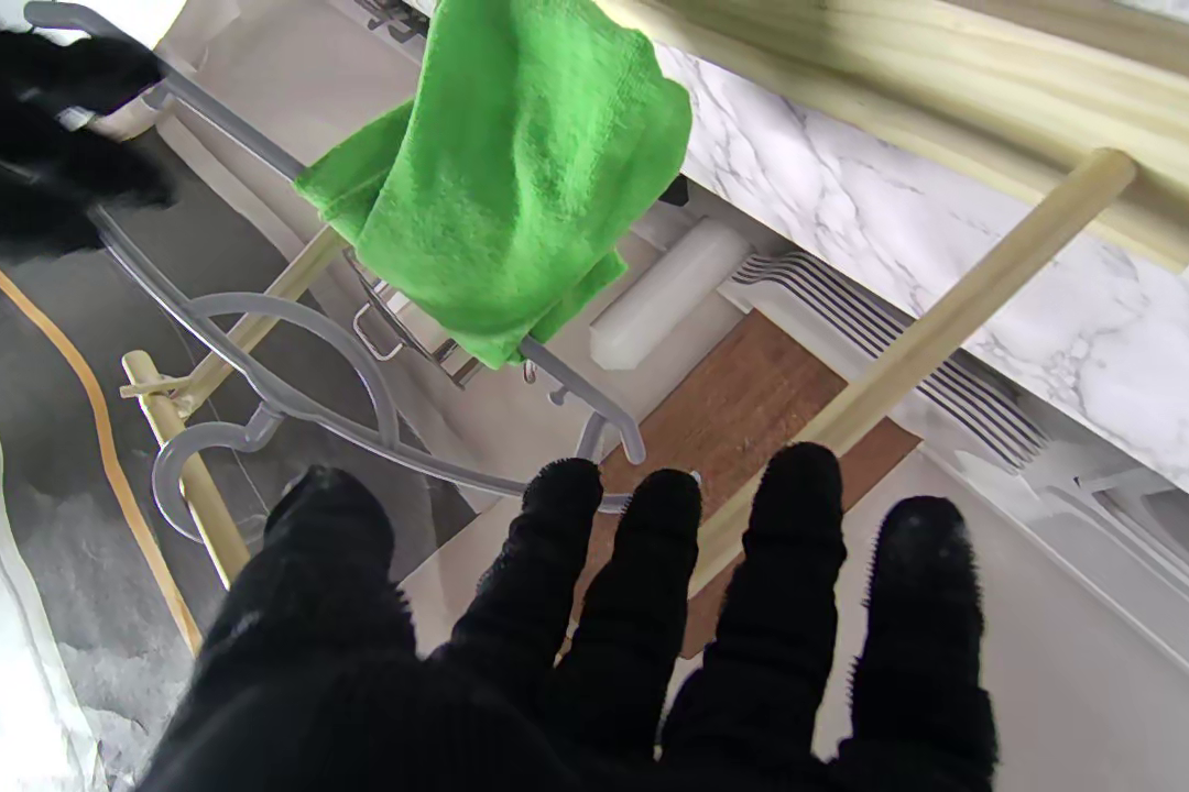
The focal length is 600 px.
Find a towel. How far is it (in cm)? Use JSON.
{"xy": [484, 194], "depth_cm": 26.0}
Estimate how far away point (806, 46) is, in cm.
24.5
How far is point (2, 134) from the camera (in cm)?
16.4
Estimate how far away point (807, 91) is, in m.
0.269
